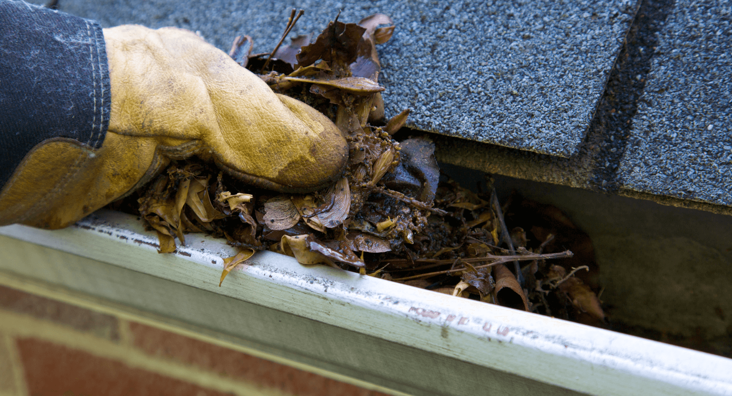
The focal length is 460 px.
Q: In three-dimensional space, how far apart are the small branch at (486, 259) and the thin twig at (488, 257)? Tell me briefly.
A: 1mm or so.
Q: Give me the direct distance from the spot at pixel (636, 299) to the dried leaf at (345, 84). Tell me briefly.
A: Just about 245mm.
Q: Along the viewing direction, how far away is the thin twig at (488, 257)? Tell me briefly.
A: Maybe 251mm.
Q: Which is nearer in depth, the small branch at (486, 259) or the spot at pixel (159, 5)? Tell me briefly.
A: The small branch at (486, 259) sits closer.
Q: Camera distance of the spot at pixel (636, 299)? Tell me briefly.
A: Approximately 312mm.
